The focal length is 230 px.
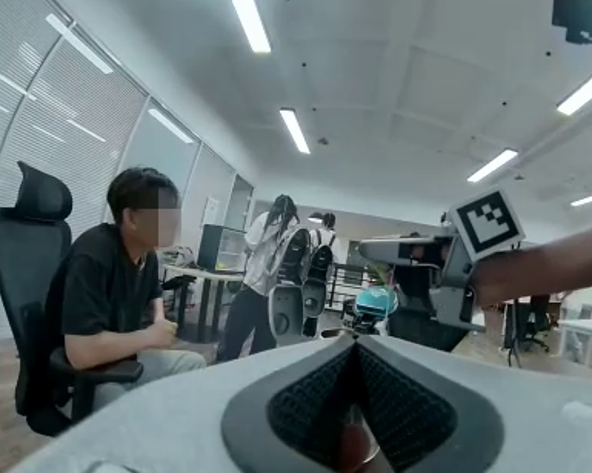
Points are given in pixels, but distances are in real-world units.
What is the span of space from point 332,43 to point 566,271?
11.152 ft

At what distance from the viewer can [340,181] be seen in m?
4.707

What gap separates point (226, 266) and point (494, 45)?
3958 mm

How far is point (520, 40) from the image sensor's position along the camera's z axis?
124.9 cm

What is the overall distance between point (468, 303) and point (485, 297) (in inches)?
0.86

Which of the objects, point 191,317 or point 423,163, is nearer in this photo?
point 191,317

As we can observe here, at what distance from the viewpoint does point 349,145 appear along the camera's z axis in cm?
463.8

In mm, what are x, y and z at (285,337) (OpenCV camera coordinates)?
(-98, 734, 1661)

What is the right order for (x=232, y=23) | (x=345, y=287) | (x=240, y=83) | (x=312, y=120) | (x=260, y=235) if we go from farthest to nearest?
(x=345, y=287) → (x=312, y=120) → (x=240, y=83) → (x=232, y=23) → (x=260, y=235)

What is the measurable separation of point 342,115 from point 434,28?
219.2cm

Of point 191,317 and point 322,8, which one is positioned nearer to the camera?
point 322,8

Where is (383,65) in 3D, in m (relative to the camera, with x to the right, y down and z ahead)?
(1.059, -2.317, 2.483)

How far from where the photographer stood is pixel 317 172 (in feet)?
15.928

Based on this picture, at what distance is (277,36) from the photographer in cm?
249.8

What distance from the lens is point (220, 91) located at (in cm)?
317.6

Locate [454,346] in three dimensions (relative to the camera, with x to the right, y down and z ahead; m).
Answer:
(0.882, 0.669, 1.074)

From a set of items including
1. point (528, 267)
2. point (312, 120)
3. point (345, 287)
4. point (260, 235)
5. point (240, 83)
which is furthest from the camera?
point (345, 287)

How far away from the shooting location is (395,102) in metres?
3.030

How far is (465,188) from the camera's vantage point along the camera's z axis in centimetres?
389.7

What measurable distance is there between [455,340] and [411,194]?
3.824 meters

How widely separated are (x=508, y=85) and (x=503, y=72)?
8.96 inches

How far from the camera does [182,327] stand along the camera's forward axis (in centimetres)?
254.4

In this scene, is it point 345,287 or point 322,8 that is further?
point 345,287
